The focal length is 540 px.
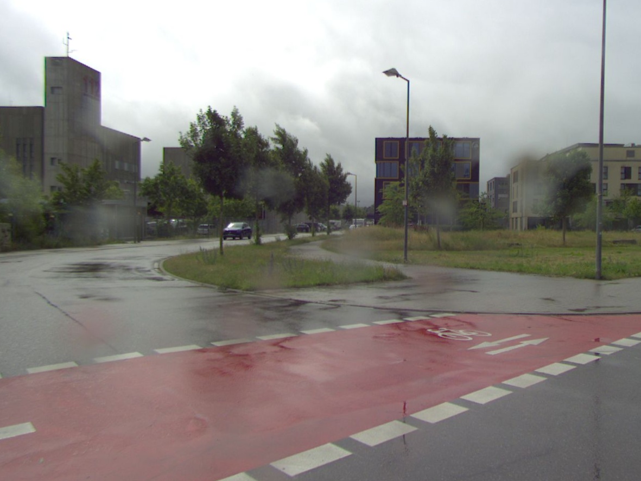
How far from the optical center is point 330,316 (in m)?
9.20

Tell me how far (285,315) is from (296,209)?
1388 inches

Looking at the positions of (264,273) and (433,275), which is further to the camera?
(433,275)

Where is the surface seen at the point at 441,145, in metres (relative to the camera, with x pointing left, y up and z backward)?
(-7.37, 5.53, -32.13)

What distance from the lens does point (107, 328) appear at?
26.1 feet

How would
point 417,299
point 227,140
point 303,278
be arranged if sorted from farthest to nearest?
1. point 227,140
2. point 303,278
3. point 417,299

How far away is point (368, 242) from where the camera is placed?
31775 mm

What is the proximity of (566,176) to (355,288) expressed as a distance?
3084 cm

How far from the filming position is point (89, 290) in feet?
42.5

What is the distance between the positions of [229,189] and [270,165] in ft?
36.3

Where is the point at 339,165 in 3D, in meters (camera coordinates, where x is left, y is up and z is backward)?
(-2.36, 8.83, -65.48)

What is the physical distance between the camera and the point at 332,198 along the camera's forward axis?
6374 centimetres

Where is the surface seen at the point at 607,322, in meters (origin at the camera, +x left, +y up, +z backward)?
(-4.67, -1.28, -8.43)

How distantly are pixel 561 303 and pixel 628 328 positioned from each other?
2.71m

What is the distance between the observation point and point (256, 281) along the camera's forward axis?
13688 millimetres

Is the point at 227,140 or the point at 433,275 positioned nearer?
the point at 433,275

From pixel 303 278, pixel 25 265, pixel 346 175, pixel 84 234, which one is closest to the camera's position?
pixel 303 278

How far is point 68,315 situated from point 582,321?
27.7 feet

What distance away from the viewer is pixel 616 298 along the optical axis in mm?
11037

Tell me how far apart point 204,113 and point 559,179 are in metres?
25.3

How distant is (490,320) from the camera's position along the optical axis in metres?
8.71

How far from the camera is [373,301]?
37.0ft
